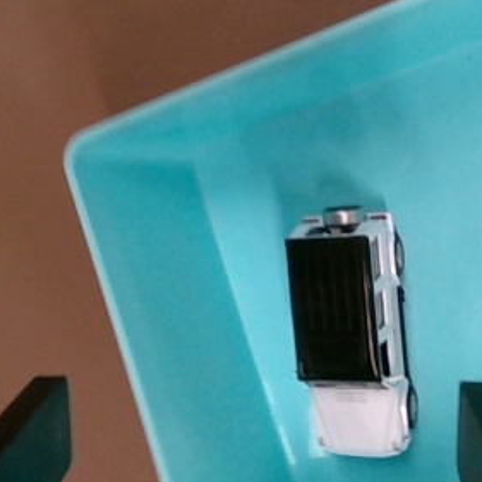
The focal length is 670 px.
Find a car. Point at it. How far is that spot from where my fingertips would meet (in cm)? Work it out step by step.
Where the fingertips would meet: at (269, 395), depth ≈ 16.4 cm
Car: at (345, 253), depth ≈ 32.3 cm
Ahead = object depth - fingertip depth = 32.3 - 16.4 = 15.9 cm
Right of the fingertips ≈ 2.7 cm
Down from the fingertips ≈ -1.2 cm
Distance = √(ahead² + right² + down²) = √(15.9² + 2.7² + (-1.2)²) = 16.2 cm
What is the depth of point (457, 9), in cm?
28.0
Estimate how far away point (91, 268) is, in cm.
43.1
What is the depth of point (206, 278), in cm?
37.5
